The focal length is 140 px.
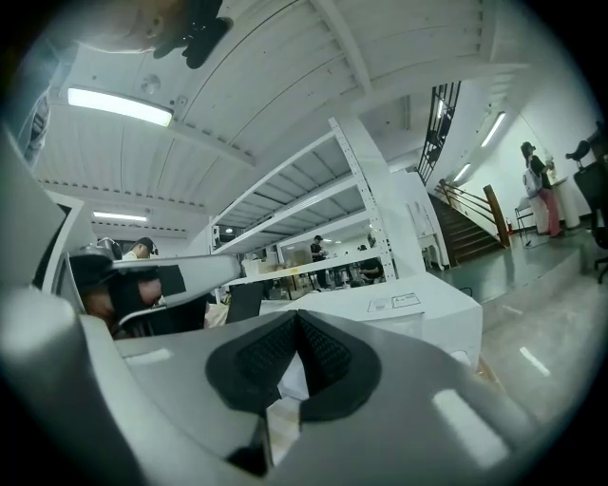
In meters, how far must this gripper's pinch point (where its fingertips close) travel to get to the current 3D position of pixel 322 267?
0.764

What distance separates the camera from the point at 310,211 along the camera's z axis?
110.8cm

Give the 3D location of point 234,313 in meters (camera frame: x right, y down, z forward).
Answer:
(-0.508, 0.547, 0.951)

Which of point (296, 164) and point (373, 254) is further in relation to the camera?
point (296, 164)

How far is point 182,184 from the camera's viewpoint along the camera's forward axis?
2126 millimetres

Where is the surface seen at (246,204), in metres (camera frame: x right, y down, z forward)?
(-0.630, -0.418, 1.548)

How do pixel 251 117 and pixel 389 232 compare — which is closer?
pixel 389 232

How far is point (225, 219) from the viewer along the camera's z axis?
5.860 ft

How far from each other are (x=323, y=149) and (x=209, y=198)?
2919mm

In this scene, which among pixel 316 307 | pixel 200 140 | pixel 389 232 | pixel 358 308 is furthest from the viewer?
pixel 200 140

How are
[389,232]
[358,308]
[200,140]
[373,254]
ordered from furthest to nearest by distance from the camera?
1. [200,140]
2. [389,232]
3. [373,254]
4. [358,308]

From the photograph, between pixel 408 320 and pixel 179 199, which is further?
pixel 179 199

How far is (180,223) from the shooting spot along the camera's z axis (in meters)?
3.376

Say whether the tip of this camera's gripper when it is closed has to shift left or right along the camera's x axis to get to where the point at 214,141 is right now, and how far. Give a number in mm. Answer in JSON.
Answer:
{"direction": "left", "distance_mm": 1160}

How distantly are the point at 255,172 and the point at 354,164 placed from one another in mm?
1882

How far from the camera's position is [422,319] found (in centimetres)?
15.7

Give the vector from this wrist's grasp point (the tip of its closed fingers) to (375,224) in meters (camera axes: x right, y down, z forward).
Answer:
(0.388, -0.139, 0.582)

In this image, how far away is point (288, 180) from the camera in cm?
130.3

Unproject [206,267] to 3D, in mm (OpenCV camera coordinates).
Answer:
(-73, 20, 97)

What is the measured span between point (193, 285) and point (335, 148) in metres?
1.231

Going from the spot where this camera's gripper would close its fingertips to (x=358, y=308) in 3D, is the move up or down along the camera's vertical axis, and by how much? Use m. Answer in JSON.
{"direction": "down", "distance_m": 0.084}

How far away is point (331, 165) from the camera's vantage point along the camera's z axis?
47.51 inches

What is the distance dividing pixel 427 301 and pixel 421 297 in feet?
0.084

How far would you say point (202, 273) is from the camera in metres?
0.093

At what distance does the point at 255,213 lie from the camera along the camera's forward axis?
184.1 cm

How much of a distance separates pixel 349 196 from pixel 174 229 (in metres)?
4.994

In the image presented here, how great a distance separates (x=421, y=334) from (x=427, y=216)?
10.445ft
